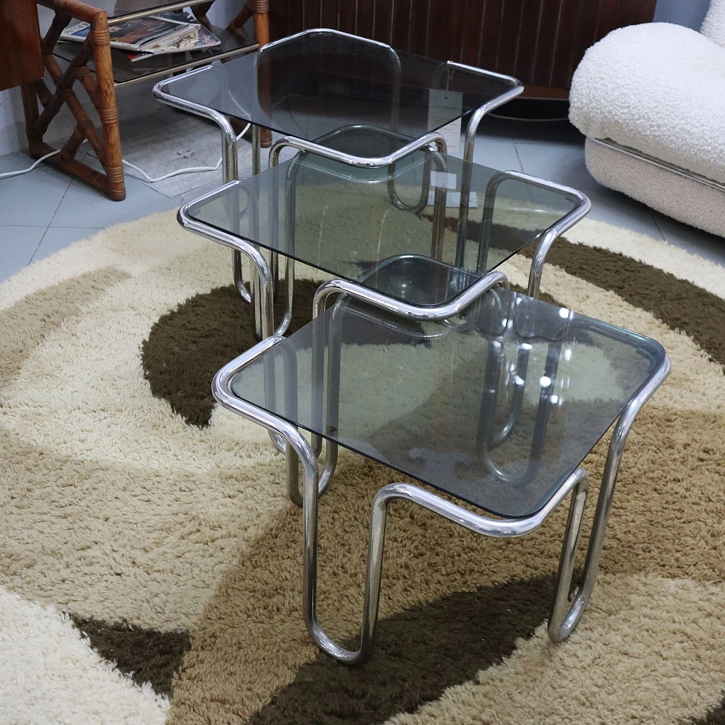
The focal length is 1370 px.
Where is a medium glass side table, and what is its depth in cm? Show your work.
Pixel: (384, 223)
Edges: (184, 226), (587, 212)
Size in pixels = sqrt((587 - 184)^2 + (226 - 212)^2) = 403 px
Physical size: about 62.0 cm
Distance from the camera = focal length * physical size / size in pixels = 1370 * 62.0 / 403 = 210.8 cm
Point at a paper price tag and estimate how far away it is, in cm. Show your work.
Pixel: (444, 113)
Edges: (440, 90), (453, 152)
Size in pixels = sqrt((453 - 440)^2 + (152 - 90)^2) = 63 px
Physical size: about 11.0 cm
Distance from the camera = focal length * physical size / size in pixels = 1370 * 11.0 / 63 = 239.2 cm
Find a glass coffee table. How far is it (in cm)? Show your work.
Pixel: (452, 417)
Edges: (216, 396), (629, 429)
Size in pixels = sqrt((629 - 216)^2 + (429 - 396)^2) = 414 px
Physical size: about 52.6 cm
Distance from the camera = focal length * physical size / size in pixels = 1370 * 52.6 / 414 = 174.1 cm
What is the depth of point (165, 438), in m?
2.116
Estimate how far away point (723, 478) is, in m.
2.063
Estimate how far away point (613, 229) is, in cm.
273.0
